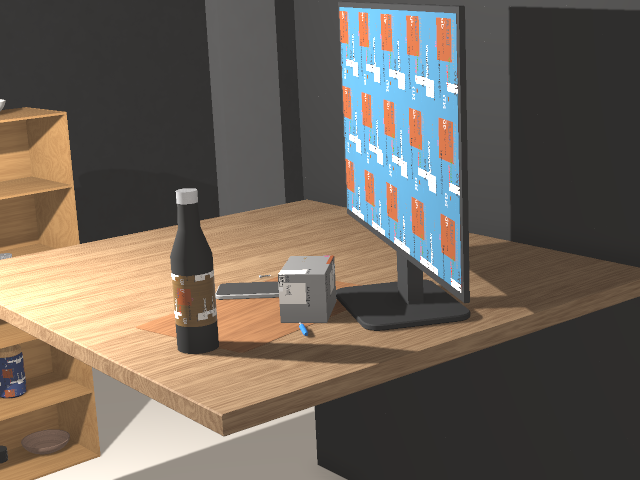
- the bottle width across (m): 0.06
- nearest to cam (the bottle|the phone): bottle
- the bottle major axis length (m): 0.24
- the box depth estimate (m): 1.68
